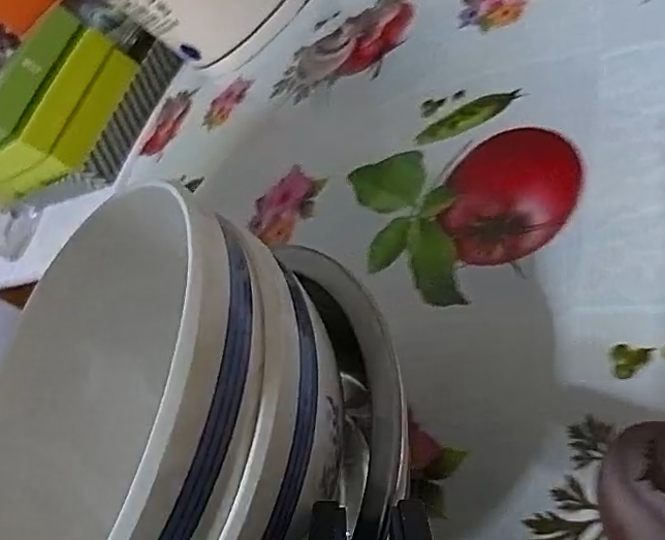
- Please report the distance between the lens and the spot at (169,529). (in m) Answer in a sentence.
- That's 0.096 metres.
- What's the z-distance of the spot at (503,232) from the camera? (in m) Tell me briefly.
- Close to 0.241 metres.
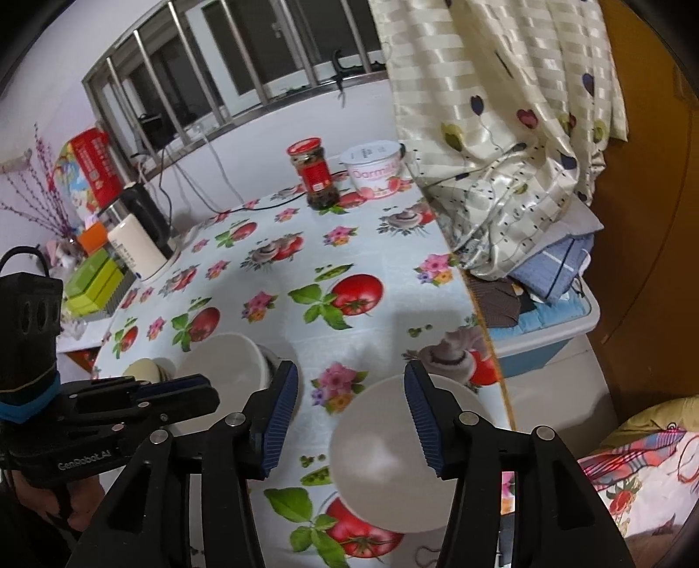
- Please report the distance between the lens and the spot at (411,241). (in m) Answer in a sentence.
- That's 0.370 metres.
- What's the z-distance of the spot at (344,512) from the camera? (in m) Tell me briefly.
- Close to 0.172 metres.
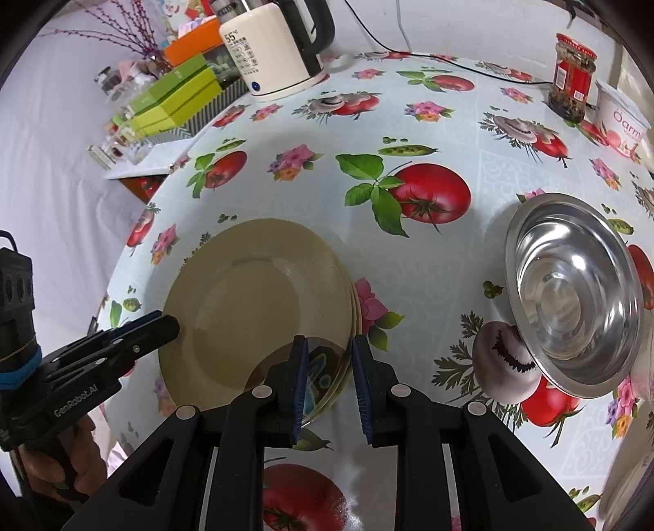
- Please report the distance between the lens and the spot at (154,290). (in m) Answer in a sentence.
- That's 0.233 metres.
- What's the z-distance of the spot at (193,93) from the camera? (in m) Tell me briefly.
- Close to 0.365 metres.
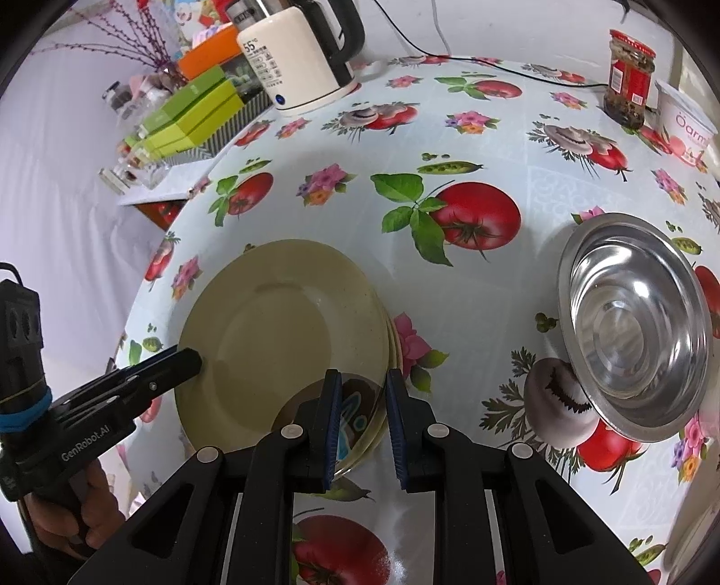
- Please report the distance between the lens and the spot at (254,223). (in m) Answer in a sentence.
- That's 0.256 metres.
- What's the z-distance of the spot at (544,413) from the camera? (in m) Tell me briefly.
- Close to 0.119 metres.
